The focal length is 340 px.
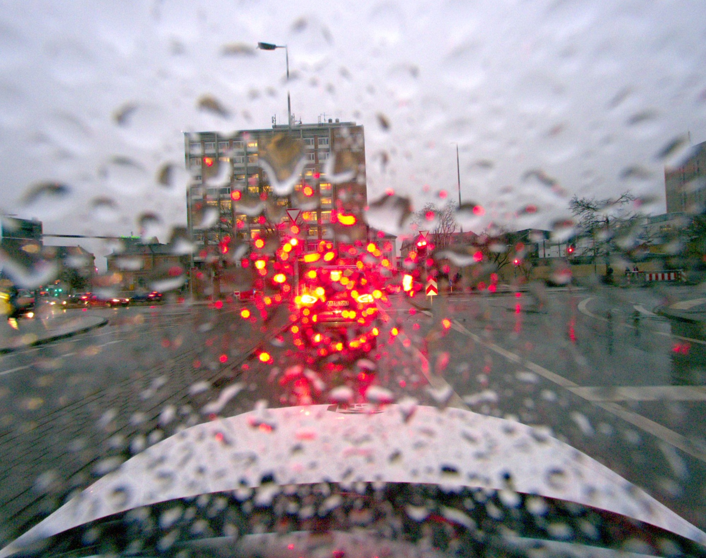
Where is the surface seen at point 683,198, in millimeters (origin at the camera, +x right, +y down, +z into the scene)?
(8553, -2049, 8858)

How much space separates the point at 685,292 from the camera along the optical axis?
2468 cm

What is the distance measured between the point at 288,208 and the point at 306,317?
900 cm

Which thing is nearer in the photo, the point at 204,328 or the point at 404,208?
the point at 404,208

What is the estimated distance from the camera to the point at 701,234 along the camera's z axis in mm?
8718

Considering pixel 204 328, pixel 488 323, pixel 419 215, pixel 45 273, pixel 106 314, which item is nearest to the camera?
pixel 488 323

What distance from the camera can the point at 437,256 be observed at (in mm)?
15228

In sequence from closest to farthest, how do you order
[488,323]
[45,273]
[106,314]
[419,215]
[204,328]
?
[488,323] < [419,215] < [45,273] < [204,328] < [106,314]

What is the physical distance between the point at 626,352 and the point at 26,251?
28764 mm

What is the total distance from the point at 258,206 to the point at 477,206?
10840 mm

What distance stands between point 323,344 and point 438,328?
8830 mm

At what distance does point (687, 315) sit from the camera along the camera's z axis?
10.4 meters

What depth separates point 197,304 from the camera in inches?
1191

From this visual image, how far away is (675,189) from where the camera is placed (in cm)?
892

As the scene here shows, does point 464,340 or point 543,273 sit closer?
point 464,340

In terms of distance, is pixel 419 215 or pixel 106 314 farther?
pixel 106 314

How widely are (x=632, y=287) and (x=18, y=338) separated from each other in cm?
3476

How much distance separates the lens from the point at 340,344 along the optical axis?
755 centimetres

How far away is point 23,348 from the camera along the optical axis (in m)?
9.41

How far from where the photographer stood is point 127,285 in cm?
5539

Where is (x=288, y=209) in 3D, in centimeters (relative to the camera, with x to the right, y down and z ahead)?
(-292, -314, 1549)

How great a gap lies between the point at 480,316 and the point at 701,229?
24.4 feet

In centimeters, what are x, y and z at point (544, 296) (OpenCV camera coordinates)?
(1031, 92, 1840)
